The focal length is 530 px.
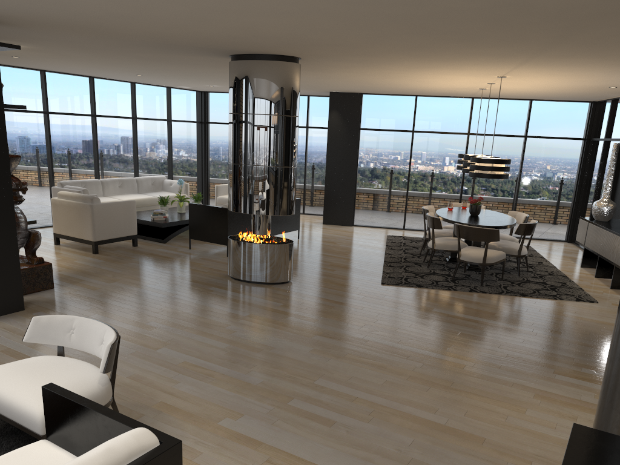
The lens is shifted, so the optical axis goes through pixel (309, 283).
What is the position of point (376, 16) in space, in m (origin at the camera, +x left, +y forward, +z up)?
(-0.49, 3.93, 1.97)

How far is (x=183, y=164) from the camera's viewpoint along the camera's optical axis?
12546 mm

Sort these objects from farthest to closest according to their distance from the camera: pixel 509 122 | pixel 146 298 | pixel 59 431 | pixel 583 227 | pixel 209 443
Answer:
pixel 509 122
pixel 583 227
pixel 146 298
pixel 209 443
pixel 59 431

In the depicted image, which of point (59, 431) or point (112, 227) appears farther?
point (112, 227)

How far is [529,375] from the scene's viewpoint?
454 cm

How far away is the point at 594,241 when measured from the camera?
8188 mm

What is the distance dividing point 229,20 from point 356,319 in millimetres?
3081

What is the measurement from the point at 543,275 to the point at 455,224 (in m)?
1.74

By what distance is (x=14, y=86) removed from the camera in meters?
8.96

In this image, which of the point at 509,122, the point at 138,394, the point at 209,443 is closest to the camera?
the point at 209,443

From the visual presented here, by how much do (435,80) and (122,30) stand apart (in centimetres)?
467

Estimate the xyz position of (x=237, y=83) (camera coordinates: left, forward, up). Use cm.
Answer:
(86, 631, 237)

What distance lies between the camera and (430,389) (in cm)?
419

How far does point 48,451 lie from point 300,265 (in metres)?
5.79

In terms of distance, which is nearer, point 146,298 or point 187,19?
point 187,19

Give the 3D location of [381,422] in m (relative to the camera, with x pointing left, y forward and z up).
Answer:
(-0.49, 3.66, -0.95)

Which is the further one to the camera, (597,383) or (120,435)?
(597,383)

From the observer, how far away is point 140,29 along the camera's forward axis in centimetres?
492

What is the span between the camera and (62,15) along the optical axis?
14.6 ft

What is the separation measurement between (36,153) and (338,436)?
28.0ft

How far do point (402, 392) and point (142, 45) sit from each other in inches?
183

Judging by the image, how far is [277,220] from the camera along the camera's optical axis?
918cm

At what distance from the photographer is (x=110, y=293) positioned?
20.3ft
